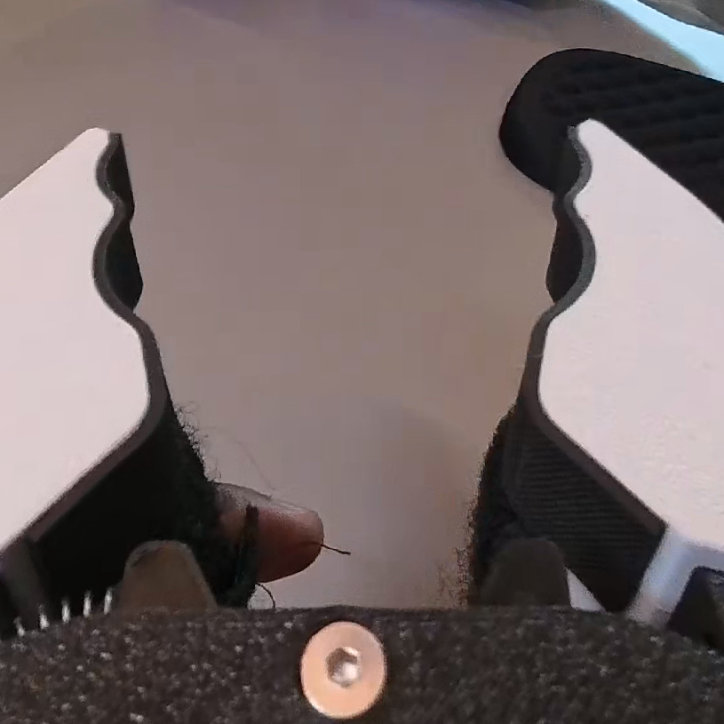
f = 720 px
What is the Euclidean distance between the point at x=638, y=13 and the point at x=10, y=393? Give it in cm. A rough figure will do. Answer: 51 centimeters
What is the Euclidean distance between the point at x=248, y=192 and the point at x=534, y=289? Give it in cm. A rough figure will do. Answer: 12 centimeters
What is the Euclidean distance between the point at x=345, y=84 and the point at x=58, y=175? Give it in cm. A rough figure will do. Answer: 27 centimeters
